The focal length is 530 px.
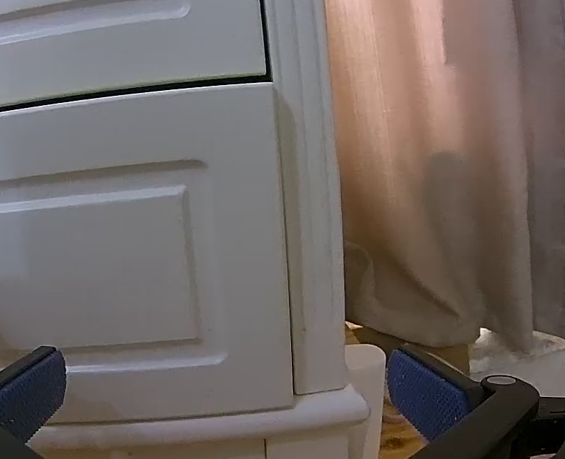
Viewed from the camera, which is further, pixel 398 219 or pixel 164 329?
pixel 398 219

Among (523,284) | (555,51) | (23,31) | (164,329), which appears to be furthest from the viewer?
(523,284)

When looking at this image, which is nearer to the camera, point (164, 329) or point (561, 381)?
point (164, 329)

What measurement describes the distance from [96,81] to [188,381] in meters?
0.18

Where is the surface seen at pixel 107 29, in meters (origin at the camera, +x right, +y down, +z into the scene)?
(-0.092, -0.108, 0.259)

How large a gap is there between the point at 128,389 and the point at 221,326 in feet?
0.23

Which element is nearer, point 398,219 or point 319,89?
point 319,89

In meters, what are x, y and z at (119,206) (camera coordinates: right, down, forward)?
(-0.088, -0.013, 0.278)

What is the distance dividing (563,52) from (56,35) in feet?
2.52

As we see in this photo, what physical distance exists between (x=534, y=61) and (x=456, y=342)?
473mm

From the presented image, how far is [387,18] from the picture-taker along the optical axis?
2.505 feet

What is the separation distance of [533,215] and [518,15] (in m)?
0.32

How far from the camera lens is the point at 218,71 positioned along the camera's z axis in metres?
0.27

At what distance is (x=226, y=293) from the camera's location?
0.30m

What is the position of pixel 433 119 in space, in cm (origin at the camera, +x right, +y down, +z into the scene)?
(24.4, -17.6, 81.7)

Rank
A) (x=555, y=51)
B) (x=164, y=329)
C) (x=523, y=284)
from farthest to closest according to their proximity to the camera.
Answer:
(x=523, y=284) → (x=555, y=51) → (x=164, y=329)

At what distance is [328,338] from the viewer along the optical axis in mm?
315

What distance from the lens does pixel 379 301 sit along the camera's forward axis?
32.93 inches

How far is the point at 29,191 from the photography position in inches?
10.58

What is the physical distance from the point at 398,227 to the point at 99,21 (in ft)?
2.07

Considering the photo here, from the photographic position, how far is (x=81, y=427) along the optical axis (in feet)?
1.00

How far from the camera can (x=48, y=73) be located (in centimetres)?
25.8

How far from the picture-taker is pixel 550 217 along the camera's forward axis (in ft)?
2.63
